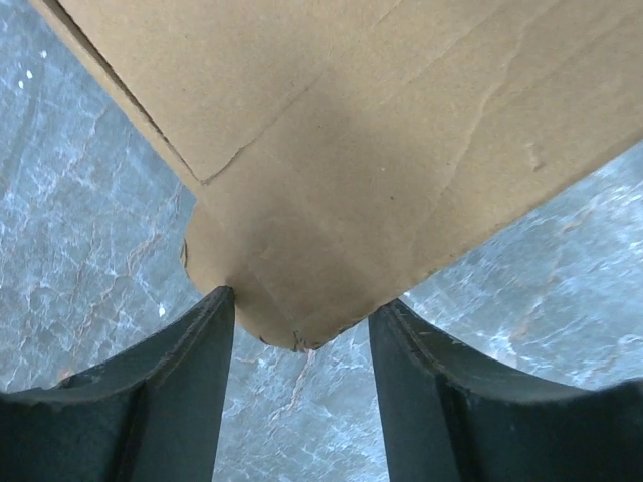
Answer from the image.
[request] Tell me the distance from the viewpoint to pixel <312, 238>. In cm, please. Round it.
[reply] 13
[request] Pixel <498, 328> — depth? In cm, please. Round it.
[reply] 19
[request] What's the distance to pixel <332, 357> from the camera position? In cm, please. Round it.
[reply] 21
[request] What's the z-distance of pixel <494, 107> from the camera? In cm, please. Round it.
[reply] 11
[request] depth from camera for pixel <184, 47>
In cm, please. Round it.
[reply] 12
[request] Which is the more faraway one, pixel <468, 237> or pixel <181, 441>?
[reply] pixel <468, 237>
